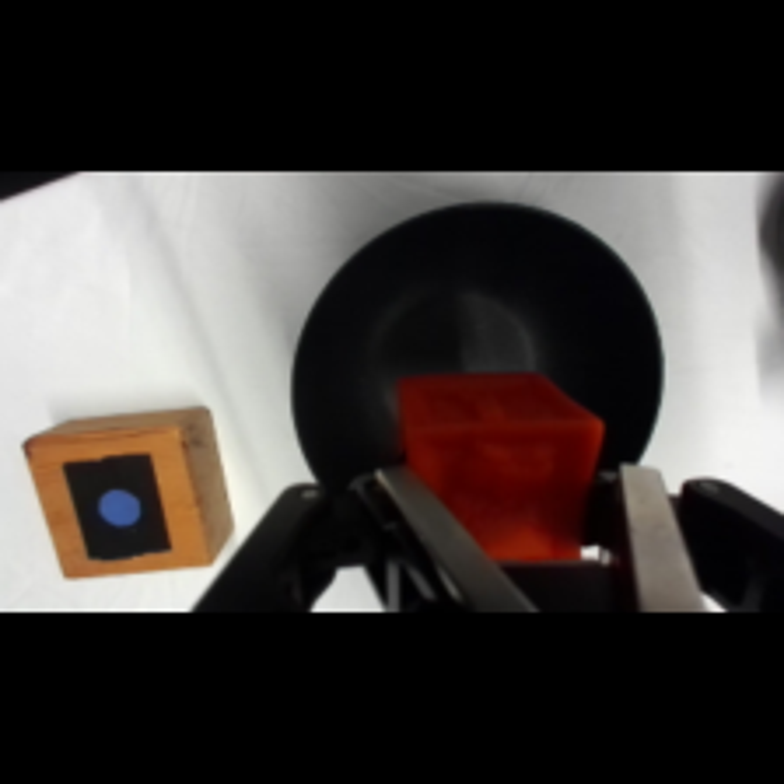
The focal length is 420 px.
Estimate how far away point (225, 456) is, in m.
0.27
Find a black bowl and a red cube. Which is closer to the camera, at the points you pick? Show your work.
Black bowl: pixel (474, 288), depth ≈ 24.9 cm
Red cube: pixel (512, 460), depth ≈ 12.1 cm
Compare the depths: 12.1 < 24.9
Closer: red cube
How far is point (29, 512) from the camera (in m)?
0.28
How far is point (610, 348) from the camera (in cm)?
21.7
